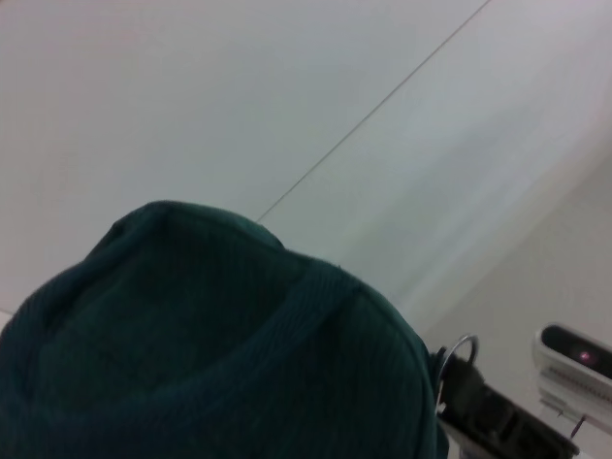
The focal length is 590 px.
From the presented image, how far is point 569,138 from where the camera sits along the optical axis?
1.268 meters

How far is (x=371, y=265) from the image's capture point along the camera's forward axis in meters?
0.964

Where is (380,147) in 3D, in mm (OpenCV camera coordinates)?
(92, -102, 728)

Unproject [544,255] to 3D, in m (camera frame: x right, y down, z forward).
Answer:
(0.640, 0.071, 1.605)

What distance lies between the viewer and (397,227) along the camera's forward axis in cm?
92.7

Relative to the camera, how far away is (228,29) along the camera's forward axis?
1.506ft

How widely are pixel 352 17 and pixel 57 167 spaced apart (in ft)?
0.953

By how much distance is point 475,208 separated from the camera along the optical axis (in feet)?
3.731

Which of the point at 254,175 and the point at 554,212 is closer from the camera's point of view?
the point at 254,175

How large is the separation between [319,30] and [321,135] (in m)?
0.126

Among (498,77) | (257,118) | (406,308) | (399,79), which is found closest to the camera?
(257,118)

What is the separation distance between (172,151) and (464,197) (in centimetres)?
67.8

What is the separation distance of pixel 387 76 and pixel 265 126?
0.545 ft

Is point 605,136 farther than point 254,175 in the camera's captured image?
Yes

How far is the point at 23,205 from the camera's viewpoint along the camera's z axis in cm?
43.8

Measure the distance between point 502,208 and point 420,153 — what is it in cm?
53.0

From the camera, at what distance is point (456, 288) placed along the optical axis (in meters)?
1.468

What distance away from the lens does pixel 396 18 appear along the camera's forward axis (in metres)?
0.590

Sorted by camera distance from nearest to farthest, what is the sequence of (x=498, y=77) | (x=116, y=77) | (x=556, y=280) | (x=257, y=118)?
(x=116, y=77), (x=257, y=118), (x=498, y=77), (x=556, y=280)

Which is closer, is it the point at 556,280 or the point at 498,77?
the point at 498,77

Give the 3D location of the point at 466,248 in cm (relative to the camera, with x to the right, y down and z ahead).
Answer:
(34.6, 4.2, 128.5)

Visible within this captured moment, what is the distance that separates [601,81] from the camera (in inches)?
45.86
